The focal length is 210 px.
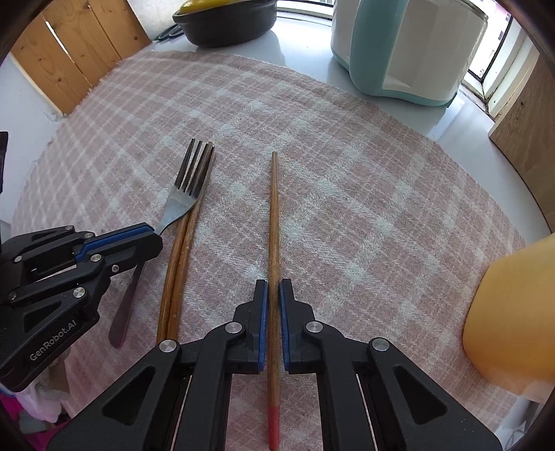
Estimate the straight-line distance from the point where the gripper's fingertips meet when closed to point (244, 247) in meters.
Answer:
0.03

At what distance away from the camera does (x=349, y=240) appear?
0.434 ft

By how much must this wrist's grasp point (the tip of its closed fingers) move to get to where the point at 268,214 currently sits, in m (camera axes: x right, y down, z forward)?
(-0.005, -0.047, 0.012)

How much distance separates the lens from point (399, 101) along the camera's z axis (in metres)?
0.17

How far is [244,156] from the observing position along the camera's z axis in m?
0.16

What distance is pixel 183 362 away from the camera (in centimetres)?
6.3

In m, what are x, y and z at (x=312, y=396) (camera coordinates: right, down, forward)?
(0.025, 0.108, 0.106)

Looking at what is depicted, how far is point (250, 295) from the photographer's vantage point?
128 millimetres

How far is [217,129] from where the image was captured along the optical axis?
16.7cm

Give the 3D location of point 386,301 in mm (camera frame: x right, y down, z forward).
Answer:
(73, 46, 119)

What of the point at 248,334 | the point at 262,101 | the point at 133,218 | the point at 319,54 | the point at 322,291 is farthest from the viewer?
the point at 319,54

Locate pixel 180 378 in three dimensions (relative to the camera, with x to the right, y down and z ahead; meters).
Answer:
(-0.035, 0.056, 0.061)

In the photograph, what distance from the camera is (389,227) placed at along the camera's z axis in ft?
0.43

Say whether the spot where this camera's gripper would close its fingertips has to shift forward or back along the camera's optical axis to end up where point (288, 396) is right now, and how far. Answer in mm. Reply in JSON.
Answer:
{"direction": "back", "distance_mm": 22}

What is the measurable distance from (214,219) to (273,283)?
0.196 feet

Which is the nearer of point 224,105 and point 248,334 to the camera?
point 248,334

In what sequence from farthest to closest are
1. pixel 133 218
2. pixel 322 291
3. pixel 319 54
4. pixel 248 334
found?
pixel 319 54 → pixel 133 218 → pixel 322 291 → pixel 248 334

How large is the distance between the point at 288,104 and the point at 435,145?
0.14 meters

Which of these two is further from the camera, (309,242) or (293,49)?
(293,49)

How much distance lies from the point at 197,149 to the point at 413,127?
0.20m

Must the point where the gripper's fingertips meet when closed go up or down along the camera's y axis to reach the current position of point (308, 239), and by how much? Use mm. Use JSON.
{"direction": "up", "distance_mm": 31}

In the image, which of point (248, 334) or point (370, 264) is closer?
point (248, 334)

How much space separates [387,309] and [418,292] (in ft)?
0.09

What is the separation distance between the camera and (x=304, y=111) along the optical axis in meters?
0.17

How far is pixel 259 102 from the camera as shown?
0.17 meters

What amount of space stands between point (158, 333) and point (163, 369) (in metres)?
0.09

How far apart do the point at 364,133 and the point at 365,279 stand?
4.65 inches
